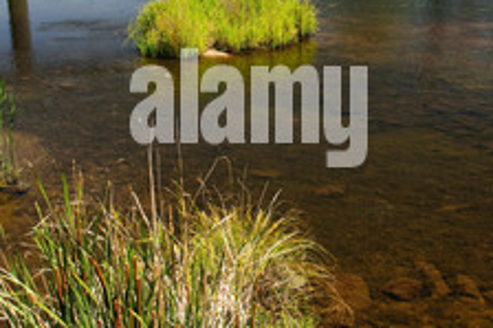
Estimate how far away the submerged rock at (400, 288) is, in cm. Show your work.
Edge pixels: (383, 289), (422, 289)
Actual span ≈ 28.1 cm
Span in pixels = 422 - 383 = 39 px
Focal length ≈ 660 px
Distance from the camera = focal length × actual span / span in pixels = 660 × 28.1 / 39 = 475.5 cm
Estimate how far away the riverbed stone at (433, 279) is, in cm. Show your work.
Edge pixels: (422, 261), (444, 297)
Actual span ≈ 31.3 cm
Span in pixels = √((444 - 422)² + (297 - 261)²) = 42 px
Distance from the camera = focal length × actual span / span in pixels = 660 × 31.3 / 42 = 491.9 cm
